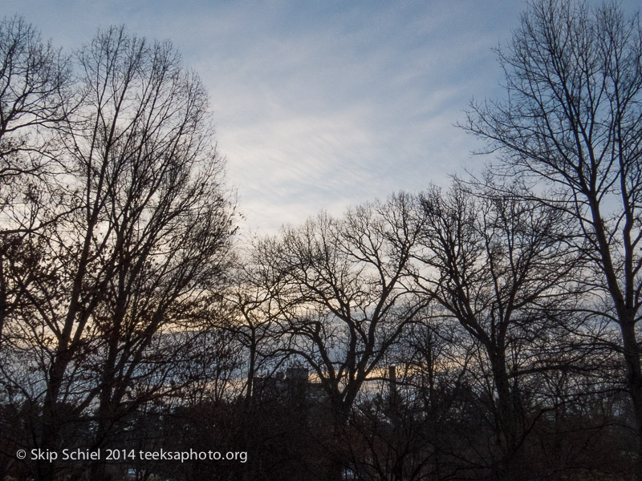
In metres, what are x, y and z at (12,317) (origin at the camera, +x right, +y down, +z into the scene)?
(-5.03, 1.25, 7.80)

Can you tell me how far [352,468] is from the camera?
10070mm

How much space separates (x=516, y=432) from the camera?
11.8 m

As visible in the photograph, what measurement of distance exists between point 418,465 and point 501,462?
322 cm

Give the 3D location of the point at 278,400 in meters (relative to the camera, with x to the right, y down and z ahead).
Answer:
(-1.15, 4.37, 13.05)

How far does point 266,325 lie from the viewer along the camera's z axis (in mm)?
13734

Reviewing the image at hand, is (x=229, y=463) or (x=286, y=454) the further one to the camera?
(x=286, y=454)

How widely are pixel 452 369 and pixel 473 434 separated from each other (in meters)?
1.78

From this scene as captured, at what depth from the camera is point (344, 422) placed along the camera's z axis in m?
10.7

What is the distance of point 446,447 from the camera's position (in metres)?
10.0

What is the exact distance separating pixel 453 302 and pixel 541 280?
6.22 metres

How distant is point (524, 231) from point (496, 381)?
13.8 feet

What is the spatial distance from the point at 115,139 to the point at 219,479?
7.91m

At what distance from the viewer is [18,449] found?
7.91 metres

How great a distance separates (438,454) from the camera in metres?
9.70

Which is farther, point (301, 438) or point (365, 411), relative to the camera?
point (301, 438)

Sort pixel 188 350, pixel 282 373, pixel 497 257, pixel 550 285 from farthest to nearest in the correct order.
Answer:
pixel 497 257
pixel 282 373
pixel 550 285
pixel 188 350

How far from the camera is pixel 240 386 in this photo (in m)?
12.3

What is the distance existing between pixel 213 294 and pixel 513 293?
8.39 meters

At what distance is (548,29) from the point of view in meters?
11.2

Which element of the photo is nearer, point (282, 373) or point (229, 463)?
point (229, 463)

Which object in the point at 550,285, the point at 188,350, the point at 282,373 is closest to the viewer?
the point at 188,350

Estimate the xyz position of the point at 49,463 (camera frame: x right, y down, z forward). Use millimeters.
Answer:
(-4058, 3339, 7141)
